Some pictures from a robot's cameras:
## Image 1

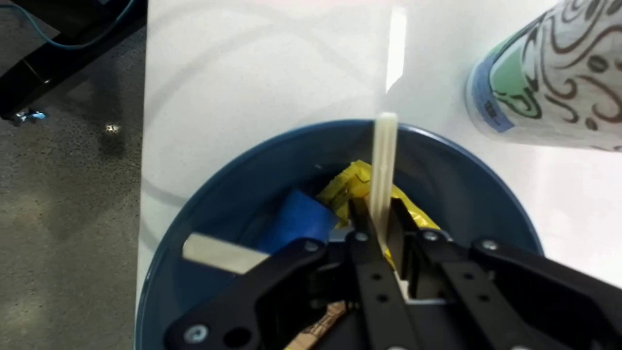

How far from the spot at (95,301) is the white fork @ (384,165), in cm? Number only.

114

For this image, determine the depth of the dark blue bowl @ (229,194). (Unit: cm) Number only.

15

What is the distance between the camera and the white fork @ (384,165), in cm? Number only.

16

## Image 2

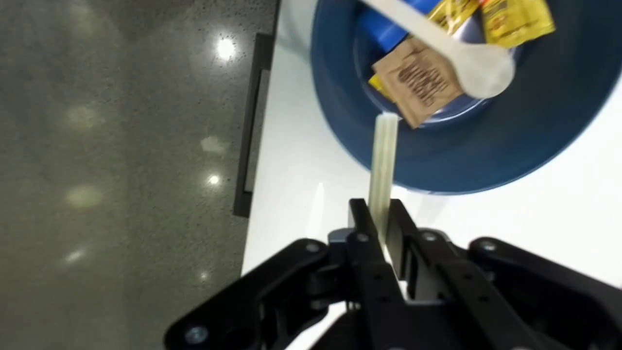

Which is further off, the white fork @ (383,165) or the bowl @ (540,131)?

bowl

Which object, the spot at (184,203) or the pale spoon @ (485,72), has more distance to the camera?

spot at (184,203)

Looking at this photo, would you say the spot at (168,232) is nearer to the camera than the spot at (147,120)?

no

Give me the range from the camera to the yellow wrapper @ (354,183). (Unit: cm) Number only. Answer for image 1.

18

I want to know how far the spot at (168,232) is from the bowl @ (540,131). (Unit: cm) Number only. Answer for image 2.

135

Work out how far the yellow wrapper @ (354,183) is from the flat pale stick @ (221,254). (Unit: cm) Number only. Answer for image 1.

7

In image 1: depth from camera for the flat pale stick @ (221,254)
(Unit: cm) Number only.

15

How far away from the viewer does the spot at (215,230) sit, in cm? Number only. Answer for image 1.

16

